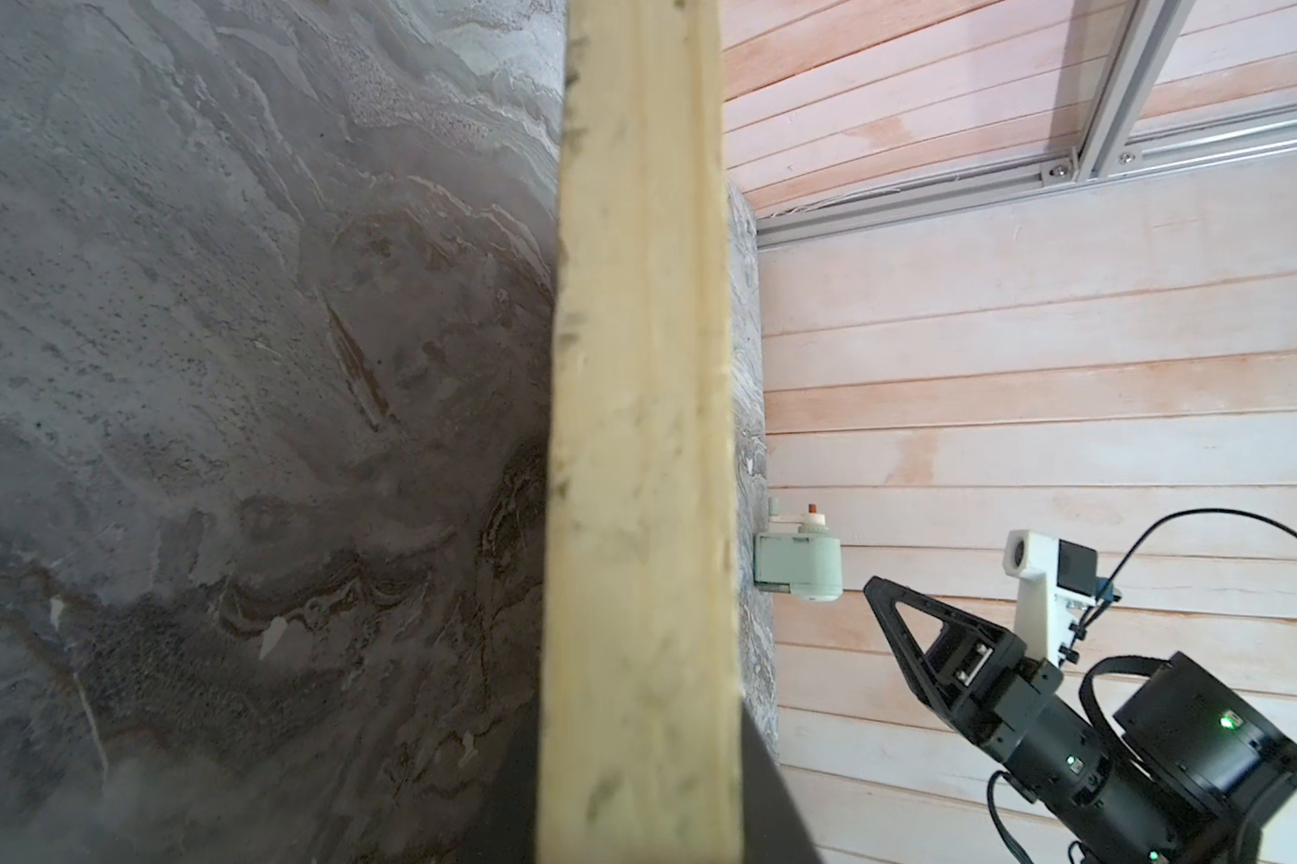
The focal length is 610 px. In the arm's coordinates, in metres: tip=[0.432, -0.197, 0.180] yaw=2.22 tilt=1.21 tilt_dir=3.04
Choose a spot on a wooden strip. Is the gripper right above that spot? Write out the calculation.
Wooden strip: at (640, 39)
Spot straight below the gripper: (111, 644)
Error right in the picture ≈ -0.039 m (measured parallel to the ground, though from here the point appears right of the landing spot)
Error up in the picture ≈ 0.077 m
Picture right, in the arm's axes = (cos(yaw), sin(yaw)) = (cos(2.22), sin(2.22)) = (-0.605, 0.797)
Picture up, in the arm's axes = (-sin(yaw), cos(yaw)) = (-0.797, -0.605)
Move = error right × picture right + error up × picture up = -0.039 × (-0.605, 0.797) + 0.077 × (-0.797, -0.605) = (-0.038, -0.078) m
Goal = tip + move = (0.432, -0.197) + (-0.038, -0.078) = (0.394, -0.275) m
Length of the move = √((-0.038)² + (-0.078)²) = 0.087 m
Lined up (within 0.02 m)? 0.087 ≥ 0.02, so no
